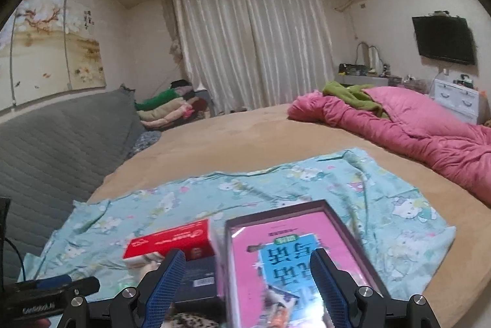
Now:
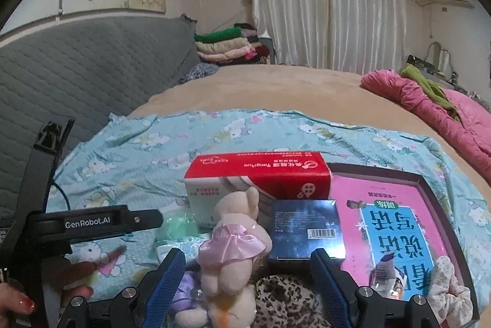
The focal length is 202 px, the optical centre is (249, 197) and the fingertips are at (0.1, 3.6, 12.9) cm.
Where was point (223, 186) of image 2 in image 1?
[146, 260]
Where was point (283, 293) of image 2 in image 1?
[187, 323]
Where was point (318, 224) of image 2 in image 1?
[202, 275]
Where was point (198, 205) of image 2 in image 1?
[137, 274]
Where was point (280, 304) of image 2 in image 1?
out of view
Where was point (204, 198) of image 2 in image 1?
[136, 270]
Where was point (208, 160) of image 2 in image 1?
[136, 243]
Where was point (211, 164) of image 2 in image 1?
[138, 246]
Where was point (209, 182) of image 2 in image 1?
[137, 259]
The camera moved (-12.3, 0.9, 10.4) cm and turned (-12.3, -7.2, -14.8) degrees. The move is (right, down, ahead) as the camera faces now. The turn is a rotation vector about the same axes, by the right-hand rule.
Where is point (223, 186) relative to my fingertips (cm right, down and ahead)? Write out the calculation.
In image 1: (146, 260)
Lens distortion: too large to triangulate
Depth by eye: about 23.2 cm
Right of the camera = (x - centre x) * depth / focal length = (223 - 249) * 23.2 / 202 = -3.0 cm
Down from the camera = (y - centre y) * depth / focal length = (186 - 197) * 23.2 / 202 = -1.3 cm
Offset = (right, down, depth) - fingertips = (-3.0, -1.3, 23.2) - (0.1, 3.6, 12.9) = (-3.1, -4.9, 10.3) cm
Would closing now pinch that exact spot? no
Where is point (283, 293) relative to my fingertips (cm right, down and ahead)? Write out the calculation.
In image 1: (187, 323)
Lens distortion: too large to triangulate
Depth by eye: about 17.3 cm
Right of the camera: about 3.2 cm
Down from the camera: about 9.1 cm
Offset = (right, down, depth) - fingertips = (3.2, 9.1, 17.3) - (0.1, 3.6, 12.9) = (3.1, 5.5, 4.4) cm
Would closing now pinch that exact spot? no
